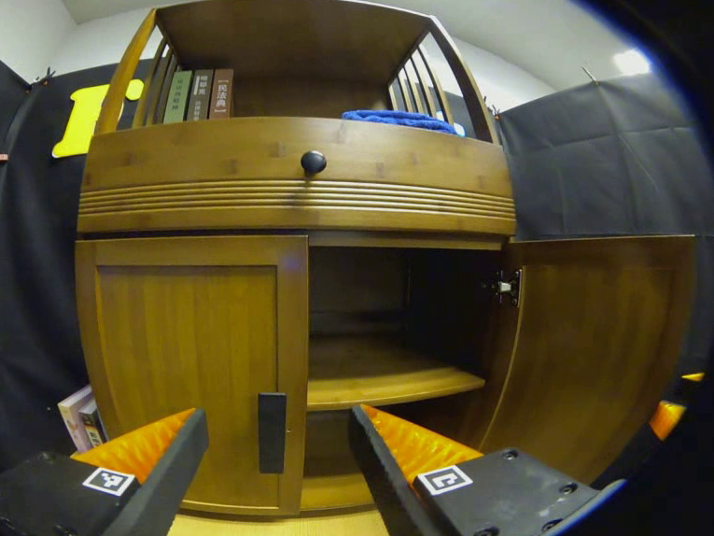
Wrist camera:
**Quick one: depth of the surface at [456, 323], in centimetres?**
49.4 cm.

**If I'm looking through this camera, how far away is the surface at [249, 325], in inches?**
11.9 in.

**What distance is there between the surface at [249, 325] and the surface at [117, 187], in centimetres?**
24.4 cm.

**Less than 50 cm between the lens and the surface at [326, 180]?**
Yes.

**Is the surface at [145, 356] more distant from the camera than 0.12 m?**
Yes.

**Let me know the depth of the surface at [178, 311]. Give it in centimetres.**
27.8 cm.

